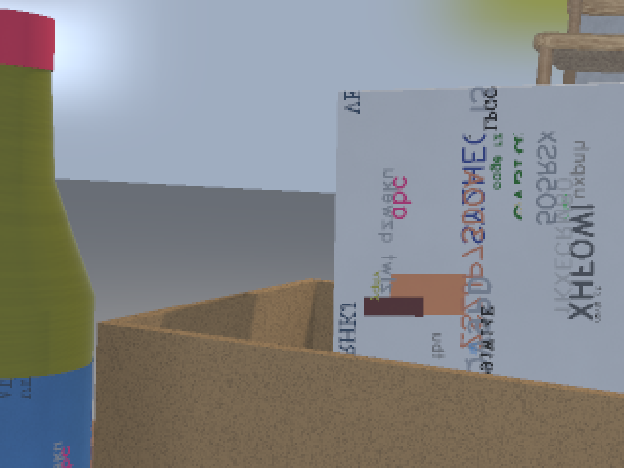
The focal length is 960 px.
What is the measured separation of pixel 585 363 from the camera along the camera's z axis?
1.369 feet

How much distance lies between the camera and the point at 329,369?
351 mm

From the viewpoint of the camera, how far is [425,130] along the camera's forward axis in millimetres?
449

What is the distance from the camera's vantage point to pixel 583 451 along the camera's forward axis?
31.2cm

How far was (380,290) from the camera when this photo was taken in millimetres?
447

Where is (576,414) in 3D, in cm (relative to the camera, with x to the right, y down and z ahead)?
(8.9, 6.0, 31.3)

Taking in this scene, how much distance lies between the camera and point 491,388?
1.067 ft

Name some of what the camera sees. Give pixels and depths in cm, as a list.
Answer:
- box (578, 235): 42.4 cm

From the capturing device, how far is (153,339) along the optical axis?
15.08 inches

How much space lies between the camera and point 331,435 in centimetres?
35.2

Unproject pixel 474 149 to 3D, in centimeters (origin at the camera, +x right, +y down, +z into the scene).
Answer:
(7.5, -3.9, 44.2)
